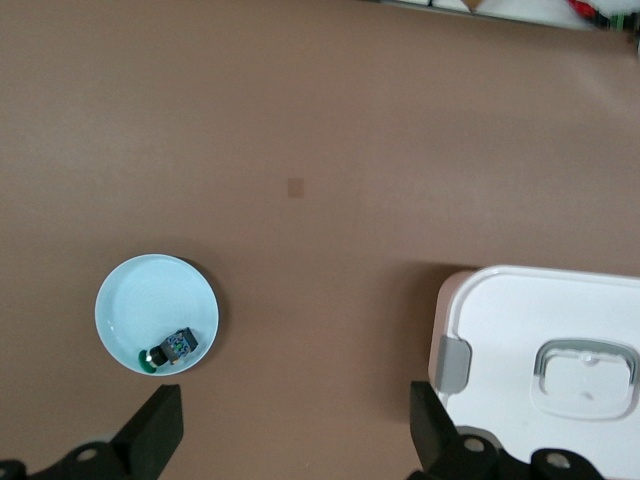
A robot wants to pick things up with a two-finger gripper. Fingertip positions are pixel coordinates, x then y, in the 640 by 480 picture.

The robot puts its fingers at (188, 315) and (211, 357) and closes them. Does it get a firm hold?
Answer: No

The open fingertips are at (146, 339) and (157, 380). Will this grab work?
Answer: Yes

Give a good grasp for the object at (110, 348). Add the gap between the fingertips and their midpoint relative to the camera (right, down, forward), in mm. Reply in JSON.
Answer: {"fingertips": [[169, 327], [195, 369]], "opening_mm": 76, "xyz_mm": [-216, 160, 592]}

